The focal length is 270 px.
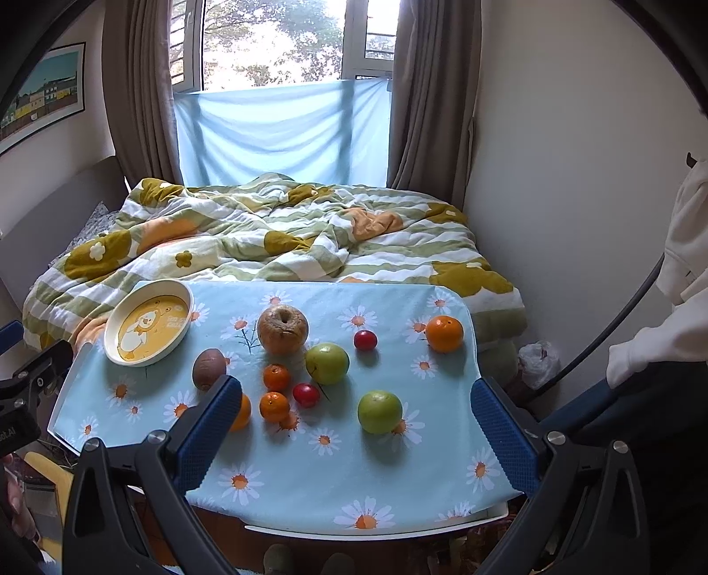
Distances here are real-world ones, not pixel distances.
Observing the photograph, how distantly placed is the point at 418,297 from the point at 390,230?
58.1cm

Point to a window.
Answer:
(283,44)

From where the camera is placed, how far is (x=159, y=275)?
0.731 m

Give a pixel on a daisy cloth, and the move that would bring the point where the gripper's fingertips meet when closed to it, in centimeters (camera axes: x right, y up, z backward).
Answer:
[319,469], offset (-4.1, -15.1, -13.3)

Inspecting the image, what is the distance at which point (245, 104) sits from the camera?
115.3 centimetres

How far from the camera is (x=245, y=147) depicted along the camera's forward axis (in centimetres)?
133.2

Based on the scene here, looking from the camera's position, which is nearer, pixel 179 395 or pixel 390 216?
pixel 179 395

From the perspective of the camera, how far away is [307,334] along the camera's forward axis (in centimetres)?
36.5

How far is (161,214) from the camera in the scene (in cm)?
88.0

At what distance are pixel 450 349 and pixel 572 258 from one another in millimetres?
577

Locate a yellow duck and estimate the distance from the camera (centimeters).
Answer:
(148, 327), 37.7 centimeters

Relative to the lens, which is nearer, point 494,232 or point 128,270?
point 128,270

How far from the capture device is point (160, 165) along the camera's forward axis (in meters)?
1.148

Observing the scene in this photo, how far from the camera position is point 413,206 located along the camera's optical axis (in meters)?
1.117

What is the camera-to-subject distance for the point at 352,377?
0.354 meters

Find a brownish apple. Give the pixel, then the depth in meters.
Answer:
(282,330), 0.336 meters

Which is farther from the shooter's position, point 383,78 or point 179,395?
point 383,78

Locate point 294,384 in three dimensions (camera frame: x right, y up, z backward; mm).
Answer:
(-79, -109, -343)

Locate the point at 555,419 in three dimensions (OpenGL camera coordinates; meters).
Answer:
(0.324, -0.189, -0.319)

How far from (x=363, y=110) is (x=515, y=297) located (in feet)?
4.229

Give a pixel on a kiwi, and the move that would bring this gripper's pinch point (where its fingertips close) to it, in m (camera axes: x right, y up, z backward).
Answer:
(209, 368), offset (-0.189, -0.050, -0.180)

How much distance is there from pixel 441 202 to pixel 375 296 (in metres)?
0.974

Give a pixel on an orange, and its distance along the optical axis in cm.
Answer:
(444, 333), 36.9 cm
